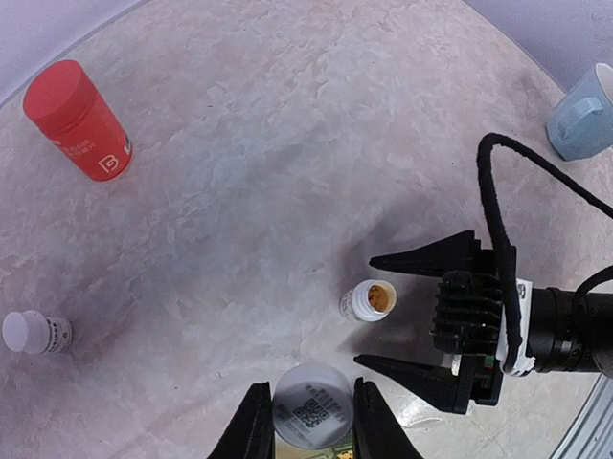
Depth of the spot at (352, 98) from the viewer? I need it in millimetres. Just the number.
311
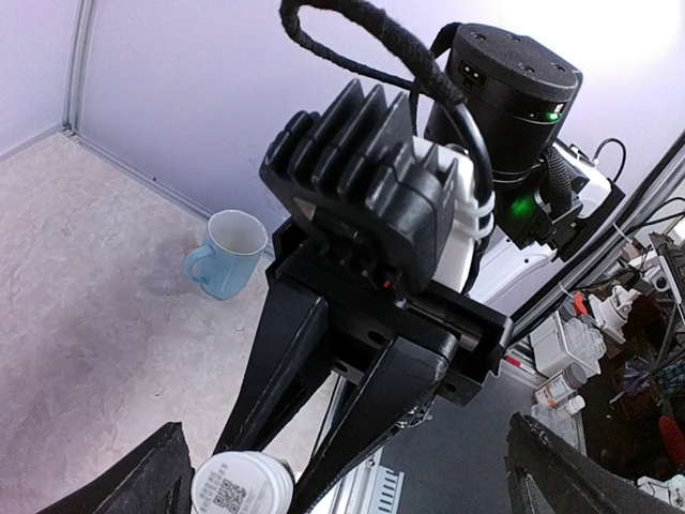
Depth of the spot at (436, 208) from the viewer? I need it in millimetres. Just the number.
62
